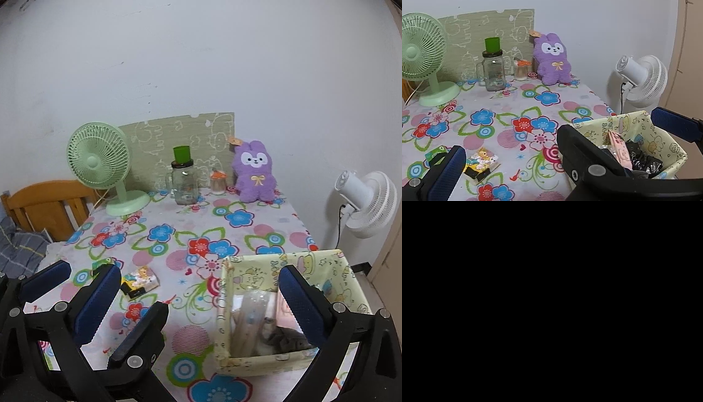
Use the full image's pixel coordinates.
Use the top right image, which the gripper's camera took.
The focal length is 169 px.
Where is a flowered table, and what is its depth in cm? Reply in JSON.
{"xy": [500, 106], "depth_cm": 50.9}
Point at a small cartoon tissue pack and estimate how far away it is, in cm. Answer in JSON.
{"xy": [481, 162], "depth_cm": 30.0}
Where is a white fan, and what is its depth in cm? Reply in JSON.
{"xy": [642, 79], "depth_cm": 67.7}
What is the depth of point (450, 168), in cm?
8.7
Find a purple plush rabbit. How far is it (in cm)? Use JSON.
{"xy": [553, 60], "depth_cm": 60.9}
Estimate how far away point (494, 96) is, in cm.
56.2
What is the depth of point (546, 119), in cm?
45.0
